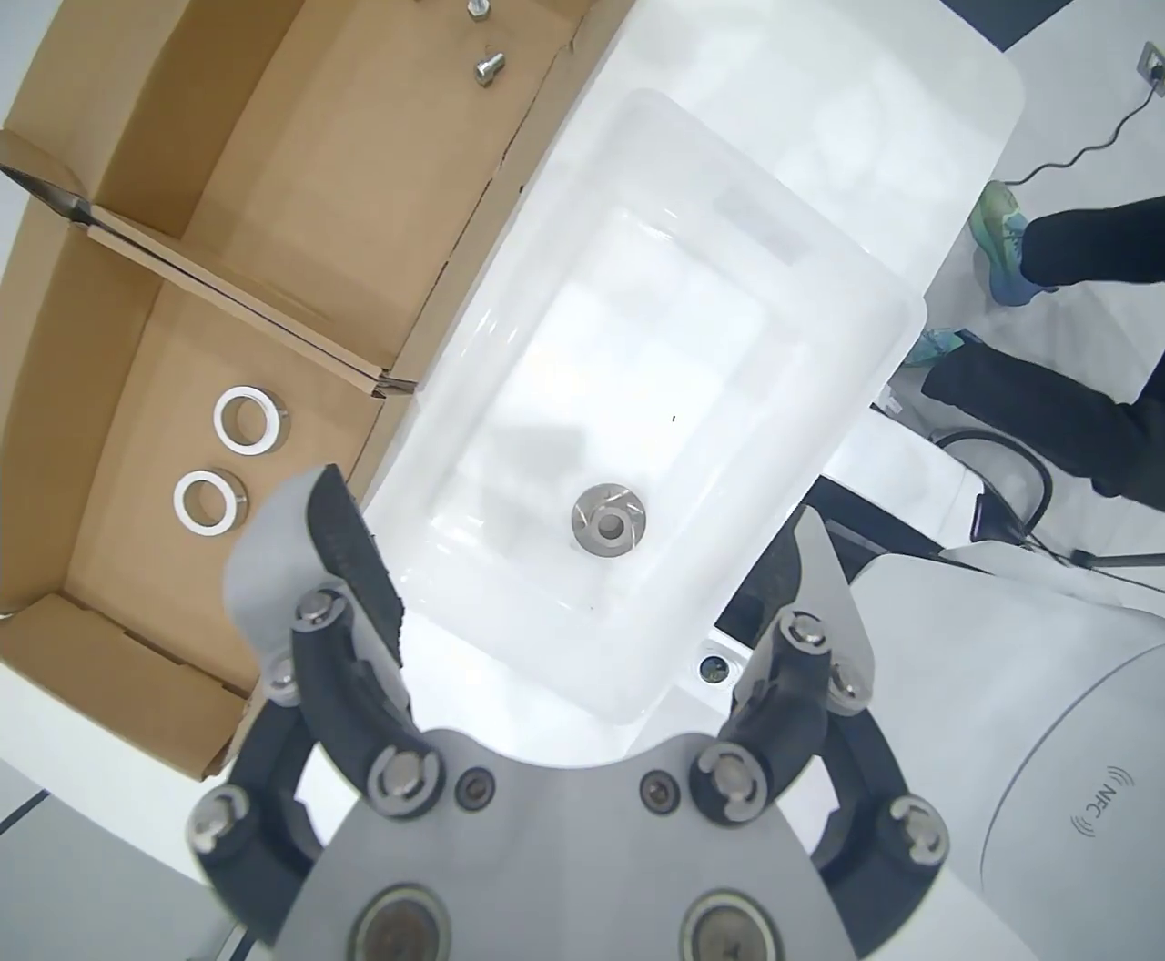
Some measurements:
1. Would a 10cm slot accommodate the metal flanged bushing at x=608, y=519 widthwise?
yep
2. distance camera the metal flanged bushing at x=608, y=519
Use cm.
31.9cm
